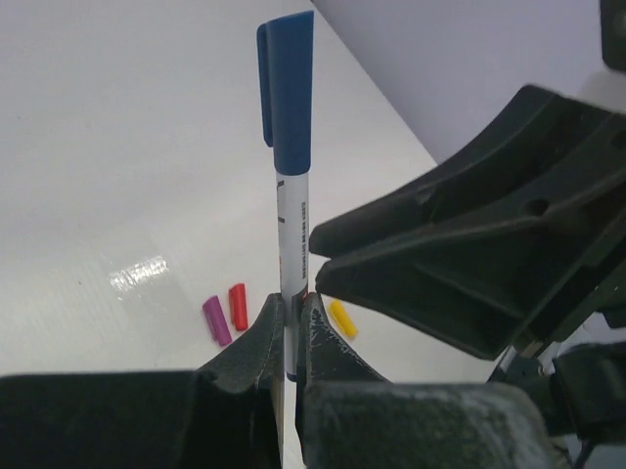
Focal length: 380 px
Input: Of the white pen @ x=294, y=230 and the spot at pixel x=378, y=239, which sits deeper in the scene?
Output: The spot at pixel x=378, y=239 is farther.
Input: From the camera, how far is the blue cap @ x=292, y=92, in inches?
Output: 3.8 inches from the camera.
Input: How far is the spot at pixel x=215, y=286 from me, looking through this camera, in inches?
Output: The depth is 13.3 inches.
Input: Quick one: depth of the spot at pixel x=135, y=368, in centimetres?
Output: About 27.1 centimetres from the camera.
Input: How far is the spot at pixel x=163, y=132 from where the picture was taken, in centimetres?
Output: About 39.4 centimetres.
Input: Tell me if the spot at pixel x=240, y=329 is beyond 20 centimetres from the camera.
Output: Yes
